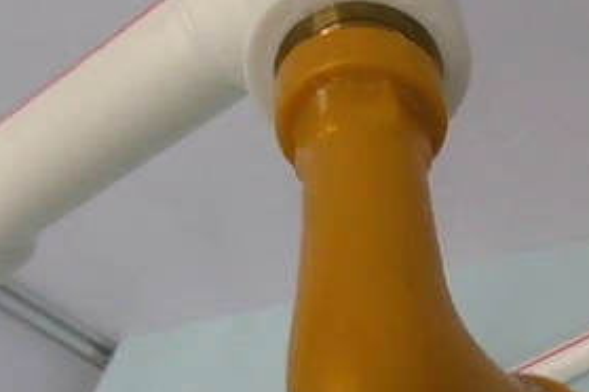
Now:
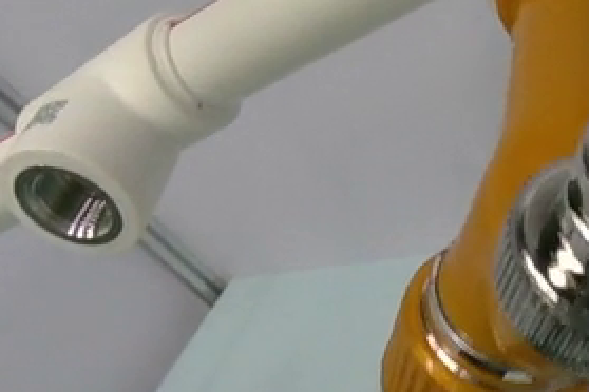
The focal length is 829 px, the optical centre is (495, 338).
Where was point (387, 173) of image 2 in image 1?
[264, 218]
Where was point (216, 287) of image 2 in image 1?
[105, 349]
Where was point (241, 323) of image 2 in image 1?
[135, 387]
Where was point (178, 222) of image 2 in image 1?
[50, 288]
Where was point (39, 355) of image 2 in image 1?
out of view
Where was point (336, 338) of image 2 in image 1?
out of view
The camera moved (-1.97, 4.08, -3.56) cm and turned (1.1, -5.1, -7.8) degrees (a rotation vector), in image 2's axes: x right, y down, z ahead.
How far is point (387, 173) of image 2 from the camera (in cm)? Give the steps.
Same point in image 1: (264, 218)
Lens distortion: small
Corrected for the turn = (264, 218) rotated by (-1.1, 5.1, 7.8) degrees = (359, 212)
Shift in y = 212 - 173 = 39 px
Pixels from centre = 212 - 338 = -126 px
Depth = (focal length * move down - pixels from centre * move ahead) / shift = (829 * 4.08 - (-126) * (-3.56)) / 39 = (3382.32 - 448.56) / 39 = 2933.76 / 39 = 75.2 cm
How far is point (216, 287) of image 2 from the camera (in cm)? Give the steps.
Same point in image 1: (105, 349)
Lens distortion: small
Corrected for the turn = (105, 349) rotated by (-1.1, 5.1, 7.8) degrees = (193, 318)
Shift in y = 318 - 287 = 31 px
Pixels from centre = 318 - 338 = -20 px
Depth = (focal length * move down - pixels from centre * move ahead) / shift = (829 * 4.08 - (-20) * (-3.56)) / 31 = (3382.32 - 71.2) / 31 = 3311.12 / 31 = 106.8 cm
